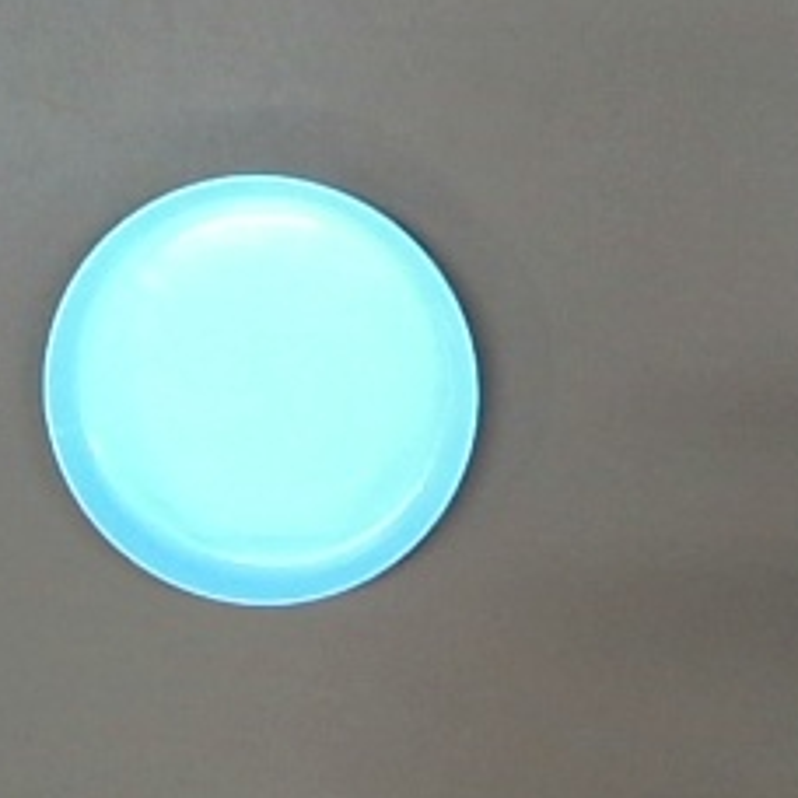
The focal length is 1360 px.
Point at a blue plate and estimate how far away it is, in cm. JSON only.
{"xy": [260, 351], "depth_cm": 59.3}
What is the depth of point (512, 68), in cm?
58.2
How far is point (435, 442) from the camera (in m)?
0.594
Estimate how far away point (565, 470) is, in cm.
60.8
